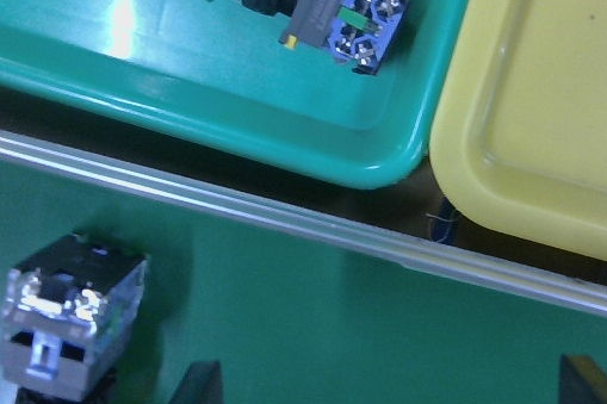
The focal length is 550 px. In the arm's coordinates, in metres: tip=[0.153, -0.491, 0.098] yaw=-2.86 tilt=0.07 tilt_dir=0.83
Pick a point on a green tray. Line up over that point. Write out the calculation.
Green tray: pixel (87, 10)
Going straight down, the gripper lands at: (385, 323)
Gap right in the picture ≈ -0.128 m
Gap up in the picture ≈ 0.117 m
Picture right, in the arm's axes = (cos(yaw), sin(yaw)) = (cos(-2.86), sin(-2.86)) = (-0.961, -0.278)
Picture up, in the arm's axes = (-sin(yaw), cos(yaw)) = (0.278, -0.961)
Move = gap right * picture right + gap up * picture up = -0.128 * (-0.961, -0.278) + 0.117 * (0.278, -0.961) = (0.156, -0.077) m
Goal = tip + move = (0.153, -0.491) + (0.156, -0.077) = (0.309, -0.568) m
Distance to move = sqrt(0.156^2 + (-0.077)^2) = 0.174 m
Lined up already (within 0.02 m)? 0.174 >= 0.02, so no
